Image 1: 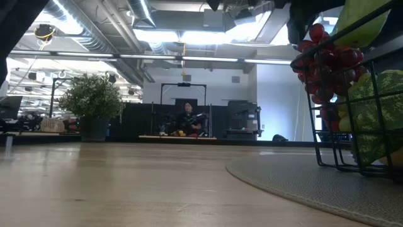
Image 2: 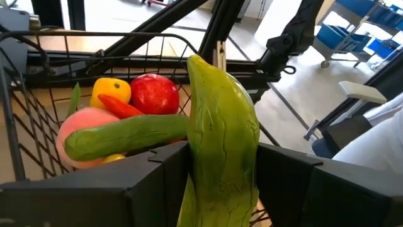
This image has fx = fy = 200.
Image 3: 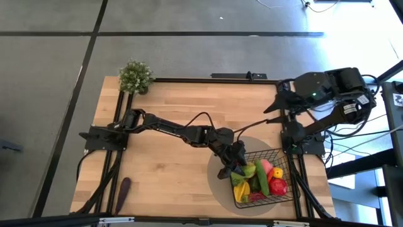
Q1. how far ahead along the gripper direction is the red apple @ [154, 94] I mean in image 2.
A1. around 18.0 cm

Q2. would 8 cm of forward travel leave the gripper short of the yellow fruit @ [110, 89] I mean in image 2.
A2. yes

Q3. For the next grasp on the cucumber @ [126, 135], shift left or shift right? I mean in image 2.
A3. left

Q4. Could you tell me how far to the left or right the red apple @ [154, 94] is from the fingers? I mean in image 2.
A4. 7.8 cm to the left

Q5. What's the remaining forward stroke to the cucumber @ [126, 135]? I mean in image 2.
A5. around 9.1 cm

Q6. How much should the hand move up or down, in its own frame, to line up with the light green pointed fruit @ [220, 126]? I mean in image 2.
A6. 1.9 cm up

